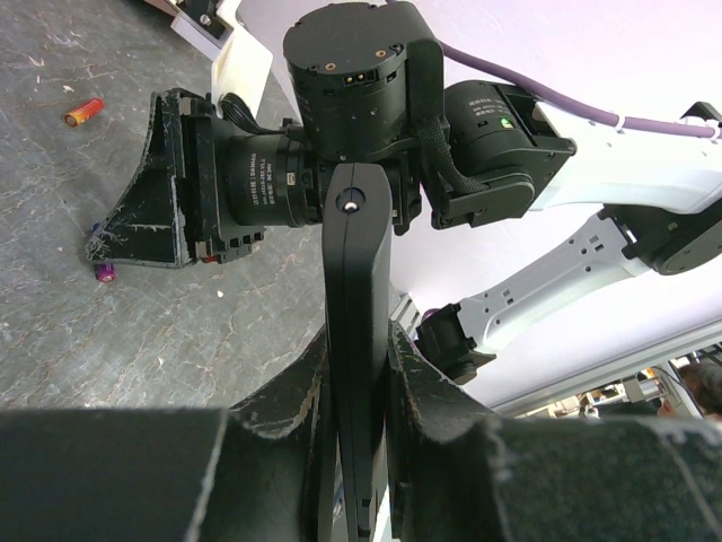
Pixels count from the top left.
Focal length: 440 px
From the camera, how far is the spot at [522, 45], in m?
0.739 m
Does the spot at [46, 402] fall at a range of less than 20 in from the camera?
yep
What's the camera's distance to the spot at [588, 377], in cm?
83.1 cm
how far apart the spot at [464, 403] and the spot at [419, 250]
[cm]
78.1 cm
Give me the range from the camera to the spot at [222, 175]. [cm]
25.5 cm
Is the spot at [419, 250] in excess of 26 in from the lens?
yep
